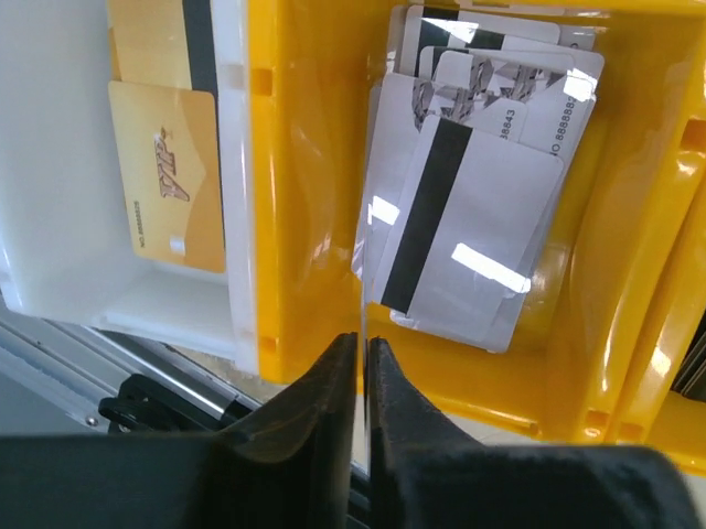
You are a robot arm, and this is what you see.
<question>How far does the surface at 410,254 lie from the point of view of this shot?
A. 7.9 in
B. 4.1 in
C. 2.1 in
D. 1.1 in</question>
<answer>A</answer>
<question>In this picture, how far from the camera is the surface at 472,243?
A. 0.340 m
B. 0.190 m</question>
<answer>B</answer>
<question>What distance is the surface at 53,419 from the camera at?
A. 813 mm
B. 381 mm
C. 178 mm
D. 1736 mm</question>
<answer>B</answer>
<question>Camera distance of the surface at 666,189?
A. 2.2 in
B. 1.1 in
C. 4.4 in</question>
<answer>C</answer>
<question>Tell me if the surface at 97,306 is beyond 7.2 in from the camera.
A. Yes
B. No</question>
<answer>A</answer>
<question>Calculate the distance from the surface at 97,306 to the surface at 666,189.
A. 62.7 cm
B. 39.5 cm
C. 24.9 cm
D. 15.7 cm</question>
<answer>C</answer>
